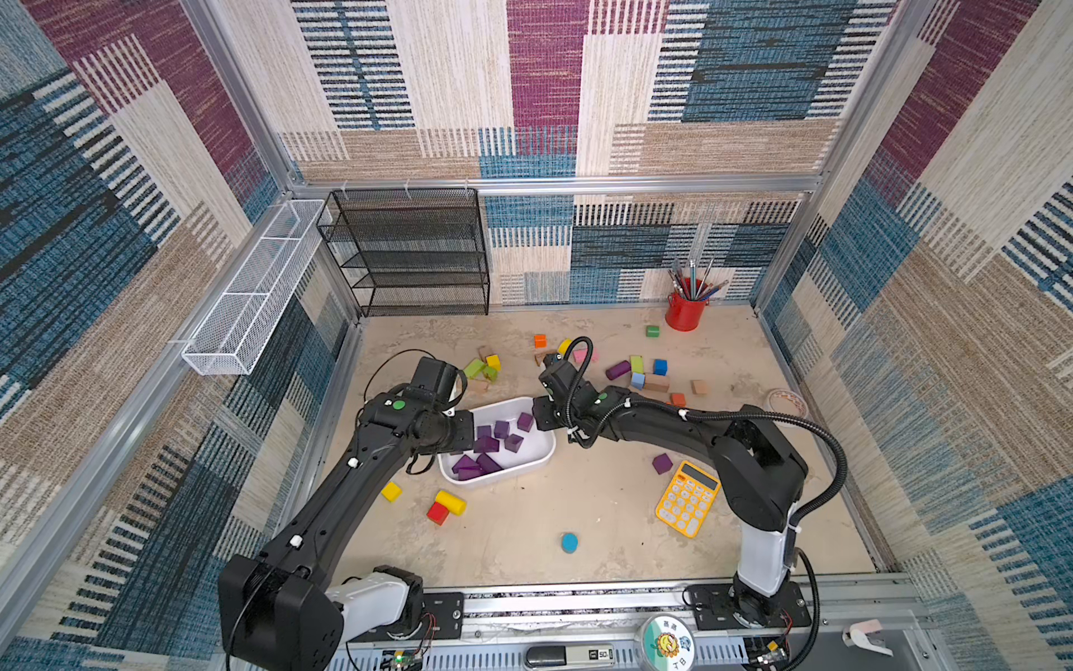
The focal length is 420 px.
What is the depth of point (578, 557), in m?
0.82
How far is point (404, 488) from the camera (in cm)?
89.8
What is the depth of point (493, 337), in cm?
117.6
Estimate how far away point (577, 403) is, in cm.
71.0
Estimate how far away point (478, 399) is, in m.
1.04
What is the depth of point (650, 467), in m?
0.93
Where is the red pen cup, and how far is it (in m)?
(684, 315), 1.168 m
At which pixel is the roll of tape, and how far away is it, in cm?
(781, 401), 102.3 cm
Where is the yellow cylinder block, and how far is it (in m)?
(458, 506), 0.855 m
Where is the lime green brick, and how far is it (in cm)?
(474, 367), 108.8 cm
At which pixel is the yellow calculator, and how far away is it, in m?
(686, 504), 0.862 m
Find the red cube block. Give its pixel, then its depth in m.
(438, 513), 0.859 m
